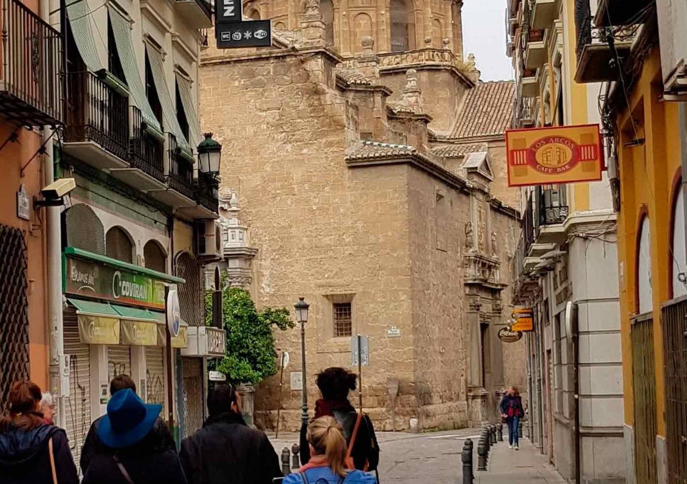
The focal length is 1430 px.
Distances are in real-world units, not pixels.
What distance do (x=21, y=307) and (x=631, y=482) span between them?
7260 millimetres

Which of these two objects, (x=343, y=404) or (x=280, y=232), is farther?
(x=280, y=232)

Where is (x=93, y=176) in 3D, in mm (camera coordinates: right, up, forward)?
(-3486, 918, 20010)

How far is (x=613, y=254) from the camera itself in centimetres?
2042

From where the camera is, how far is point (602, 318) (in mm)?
20530

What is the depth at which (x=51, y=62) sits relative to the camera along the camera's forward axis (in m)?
16.9

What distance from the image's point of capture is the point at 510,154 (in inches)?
721

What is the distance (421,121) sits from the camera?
6057 centimetres

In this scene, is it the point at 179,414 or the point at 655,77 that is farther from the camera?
the point at 179,414

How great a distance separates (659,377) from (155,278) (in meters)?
12.0

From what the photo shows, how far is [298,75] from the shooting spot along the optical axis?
167ft

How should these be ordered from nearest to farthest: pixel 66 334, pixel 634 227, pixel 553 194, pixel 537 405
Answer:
pixel 634 227
pixel 66 334
pixel 553 194
pixel 537 405

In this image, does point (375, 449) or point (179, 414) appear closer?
point (375, 449)

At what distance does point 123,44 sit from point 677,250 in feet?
38.1

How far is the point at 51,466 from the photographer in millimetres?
7533

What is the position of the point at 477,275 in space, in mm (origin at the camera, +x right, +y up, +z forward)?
(5439, -1382, 58256)

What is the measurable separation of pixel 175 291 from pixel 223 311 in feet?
77.0

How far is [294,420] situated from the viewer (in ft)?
158

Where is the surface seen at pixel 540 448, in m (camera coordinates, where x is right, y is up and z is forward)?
(5.01, -5.23, 36.33)

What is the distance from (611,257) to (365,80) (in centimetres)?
3637

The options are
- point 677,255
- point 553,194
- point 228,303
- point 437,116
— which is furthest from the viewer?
point 437,116

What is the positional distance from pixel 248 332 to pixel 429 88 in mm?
29945

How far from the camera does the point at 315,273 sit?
1983 inches
